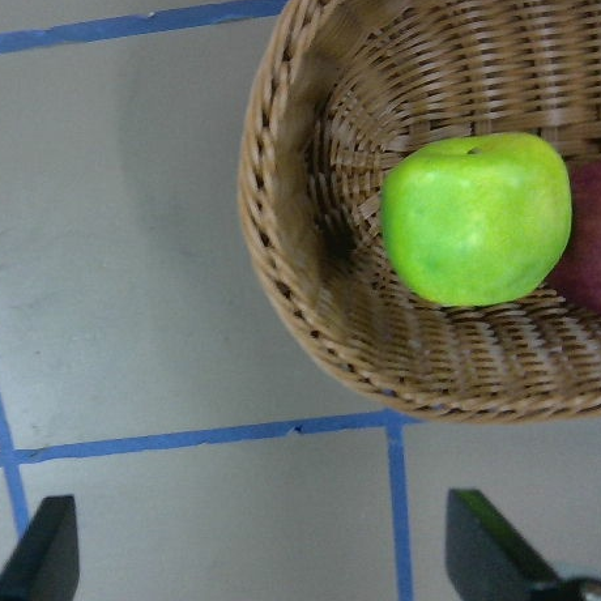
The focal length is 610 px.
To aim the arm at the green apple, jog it 0.095 m to the right and 0.080 m up.
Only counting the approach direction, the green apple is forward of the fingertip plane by 0.097 m.
